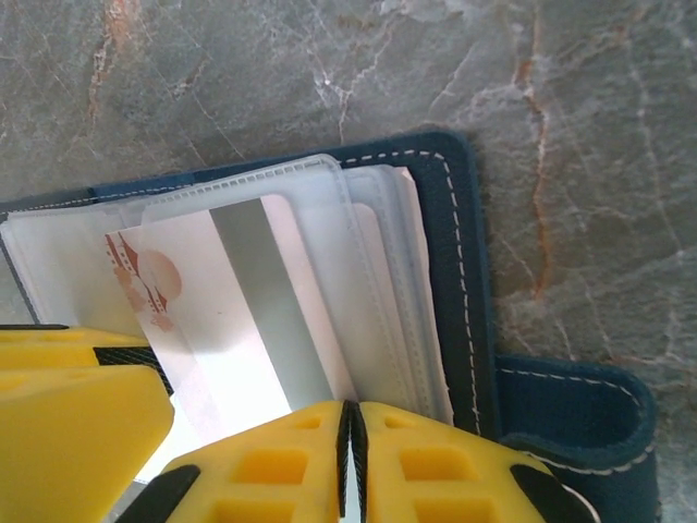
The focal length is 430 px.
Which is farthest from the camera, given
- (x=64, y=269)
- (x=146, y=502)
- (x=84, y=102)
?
(x=64, y=269)

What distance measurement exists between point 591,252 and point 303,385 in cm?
6.4

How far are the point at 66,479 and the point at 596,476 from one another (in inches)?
3.41

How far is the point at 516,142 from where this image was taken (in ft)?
0.213

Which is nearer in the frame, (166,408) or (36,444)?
(36,444)

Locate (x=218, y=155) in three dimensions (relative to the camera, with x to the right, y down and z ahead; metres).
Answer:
(-0.030, -0.023, 0.093)

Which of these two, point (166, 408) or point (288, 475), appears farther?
point (166, 408)

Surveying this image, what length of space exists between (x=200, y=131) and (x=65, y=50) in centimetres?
4.5

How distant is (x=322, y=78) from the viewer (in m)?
0.076

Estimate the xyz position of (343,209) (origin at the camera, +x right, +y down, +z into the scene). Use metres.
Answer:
(-0.002, -0.009, 0.079)

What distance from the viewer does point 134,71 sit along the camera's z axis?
0.095 metres

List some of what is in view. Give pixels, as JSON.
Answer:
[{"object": "clear sleeves", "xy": [370, 218]}]

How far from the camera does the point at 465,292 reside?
0.248ft

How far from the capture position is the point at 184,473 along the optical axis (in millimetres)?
61

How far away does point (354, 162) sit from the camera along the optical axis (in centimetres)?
7.8

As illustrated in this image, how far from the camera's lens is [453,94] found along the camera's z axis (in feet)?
0.218

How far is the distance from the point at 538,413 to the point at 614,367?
0.053 ft

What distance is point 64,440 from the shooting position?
7.3 centimetres
